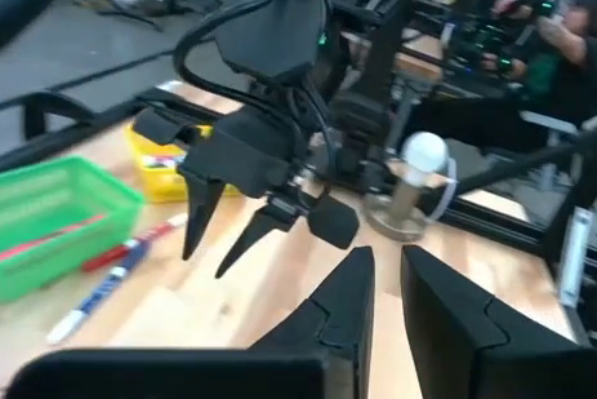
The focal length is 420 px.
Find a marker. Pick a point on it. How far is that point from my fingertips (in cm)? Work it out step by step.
Where the fingertips would meet: pixel (390, 266), depth ≈ 11.0 cm
Marker: pixel (72, 320), depth ≈ 35.5 cm
Forward = object depth − fingertip depth = 35.5 − 11.0 = 24.5 cm
Right of the fingertips ≈ -25.0 cm
Down from the fingertips ≈ 9.0 cm
Total distance = √(forward² + right² + down²) = √(24.5² + (-25.0)² + 9.0²) = 36.1 cm
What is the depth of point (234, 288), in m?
0.444
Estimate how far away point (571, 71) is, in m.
1.977
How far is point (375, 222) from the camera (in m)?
0.620
